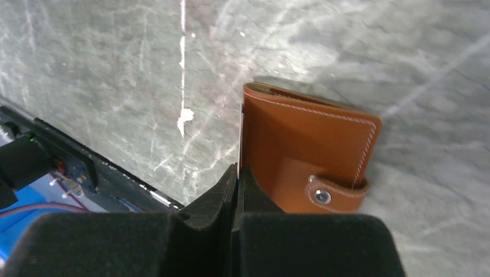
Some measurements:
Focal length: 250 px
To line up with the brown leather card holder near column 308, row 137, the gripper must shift right.
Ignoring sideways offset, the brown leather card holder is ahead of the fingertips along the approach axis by 1.0 cm.
